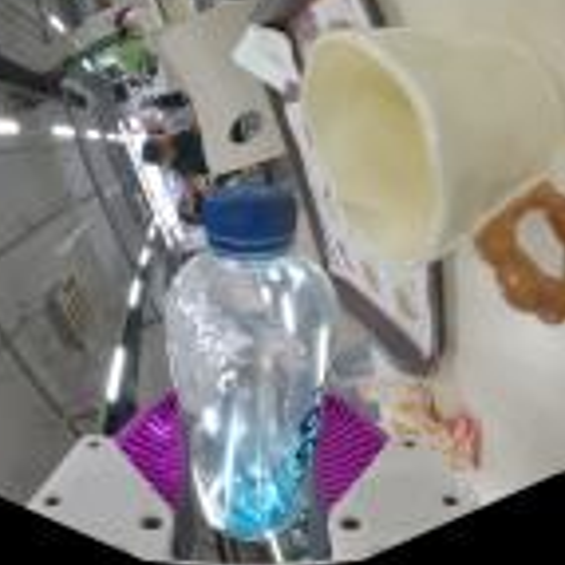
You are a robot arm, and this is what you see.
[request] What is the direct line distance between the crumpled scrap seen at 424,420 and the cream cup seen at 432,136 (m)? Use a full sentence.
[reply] The distance separating the crumpled scrap seen at 424,420 and the cream cup seen at 432,136 is roughly 0.351 meters.
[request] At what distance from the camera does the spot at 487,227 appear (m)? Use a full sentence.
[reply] The photo places the spot at 487,227 at a depth of 0.099 meters.
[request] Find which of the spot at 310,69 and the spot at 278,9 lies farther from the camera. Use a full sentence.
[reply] From the camera's viewpoint, the farther of the spot at 310,69 and the spot at 278,9 is the spot at 278,9.
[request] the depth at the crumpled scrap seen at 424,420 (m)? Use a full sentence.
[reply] The distance between the lens and the crumpled scrap seen at 424,420 is 0.345 meters.
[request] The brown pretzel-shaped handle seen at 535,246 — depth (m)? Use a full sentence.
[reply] From the lens, the brown pretzel-shaped handle seen at 535,246 is about 0.158 meters away.
